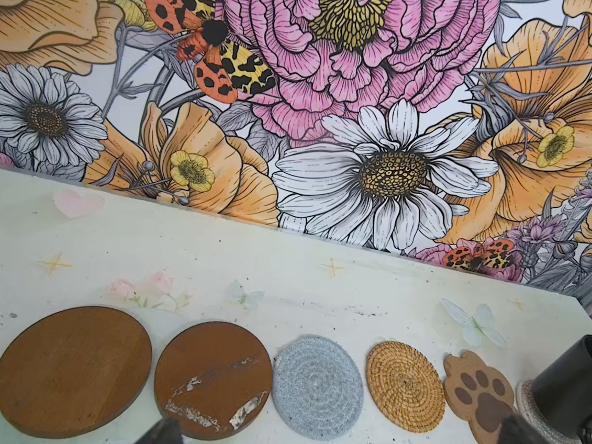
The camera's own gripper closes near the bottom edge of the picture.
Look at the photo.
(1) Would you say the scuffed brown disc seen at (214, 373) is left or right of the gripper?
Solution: Left.
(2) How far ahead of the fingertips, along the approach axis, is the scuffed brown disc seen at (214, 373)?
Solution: 19.0 cm.
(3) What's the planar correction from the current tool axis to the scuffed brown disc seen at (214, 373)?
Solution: Left by 12.0 cm; down by 17.5 cm.
